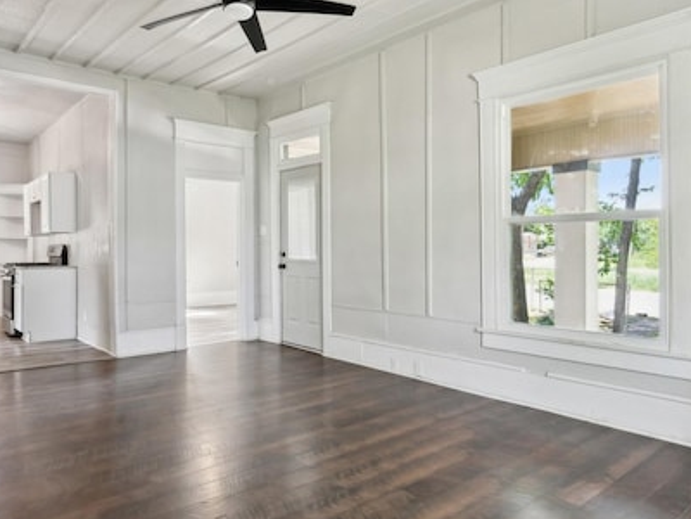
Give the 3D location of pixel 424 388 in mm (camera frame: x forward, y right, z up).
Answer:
(4469, 641, -1073)

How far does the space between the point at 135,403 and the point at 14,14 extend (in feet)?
10.9

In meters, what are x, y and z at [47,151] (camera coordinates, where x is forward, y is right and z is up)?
(7.98, -4.70, 1.70)

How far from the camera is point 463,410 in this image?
3.88 metres

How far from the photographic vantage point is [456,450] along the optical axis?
10.3 feet

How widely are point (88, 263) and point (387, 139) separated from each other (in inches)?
158

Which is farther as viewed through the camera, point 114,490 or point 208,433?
point 208,433

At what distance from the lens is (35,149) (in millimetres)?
8673

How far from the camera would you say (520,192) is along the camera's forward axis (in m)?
4.16

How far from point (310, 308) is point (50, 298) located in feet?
11.0

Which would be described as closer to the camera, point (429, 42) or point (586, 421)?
point (586, 421)

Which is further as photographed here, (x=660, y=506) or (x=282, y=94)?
(x=282, y=94)

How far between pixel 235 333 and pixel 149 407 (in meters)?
3.28

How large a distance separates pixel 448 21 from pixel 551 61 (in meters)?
1.04

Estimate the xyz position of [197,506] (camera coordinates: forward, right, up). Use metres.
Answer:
(2.36, -0.68, -1.12)

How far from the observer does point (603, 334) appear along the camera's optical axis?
12.2ft

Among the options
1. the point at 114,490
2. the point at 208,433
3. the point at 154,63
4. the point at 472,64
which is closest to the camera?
the point at 114,490

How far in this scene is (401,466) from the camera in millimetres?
2878

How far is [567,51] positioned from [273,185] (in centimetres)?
365

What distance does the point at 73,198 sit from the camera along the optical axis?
6.74 m

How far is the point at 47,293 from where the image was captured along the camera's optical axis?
253 inches

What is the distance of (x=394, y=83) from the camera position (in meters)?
4.95

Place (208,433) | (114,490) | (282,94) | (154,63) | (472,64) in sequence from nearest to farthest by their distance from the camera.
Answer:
(114,490) < (208,433) < (472,64) < (154,63) < (282,94)
